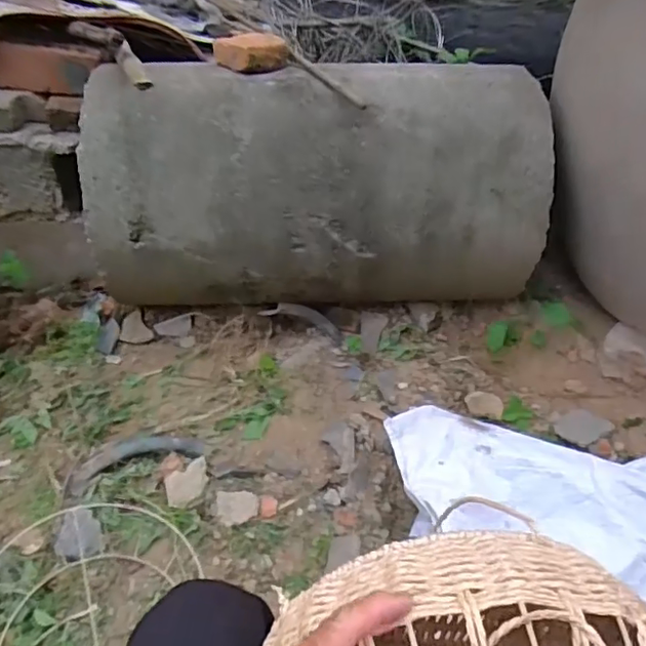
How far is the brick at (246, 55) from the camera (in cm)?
113.8
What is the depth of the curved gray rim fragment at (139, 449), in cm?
100.6
